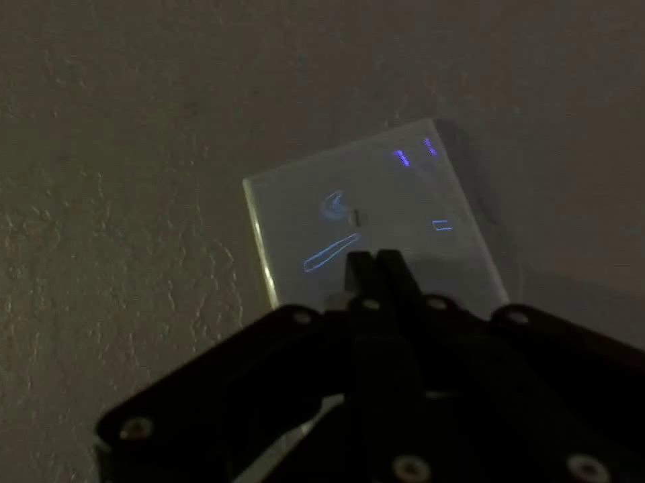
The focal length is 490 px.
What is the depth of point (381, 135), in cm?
19.8
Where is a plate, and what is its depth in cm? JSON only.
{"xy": [394, 201], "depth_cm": 18.8}
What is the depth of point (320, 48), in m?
0.219
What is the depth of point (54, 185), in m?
0.228
